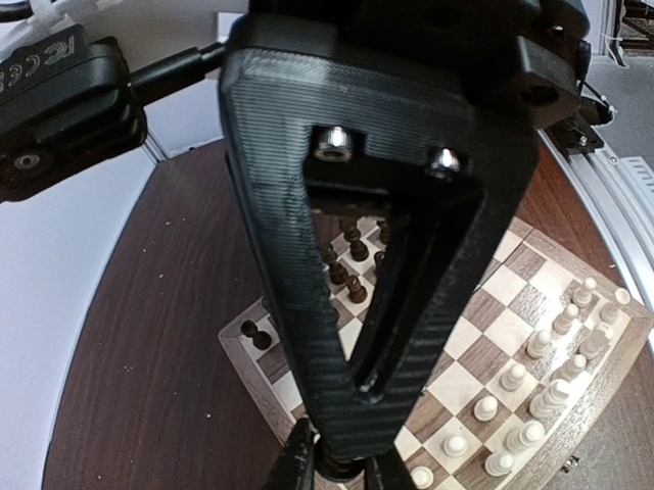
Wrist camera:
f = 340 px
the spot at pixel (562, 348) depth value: 21.7 cm
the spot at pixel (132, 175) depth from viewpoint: 63.5 cm
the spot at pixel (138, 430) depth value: 30.1 cm
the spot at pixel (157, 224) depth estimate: 52.2 cm
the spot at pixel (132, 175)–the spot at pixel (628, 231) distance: 84.0 cm
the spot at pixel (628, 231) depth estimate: 27.0 cm
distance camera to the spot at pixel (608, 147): 33.9 cm
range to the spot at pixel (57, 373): 38.8 cm
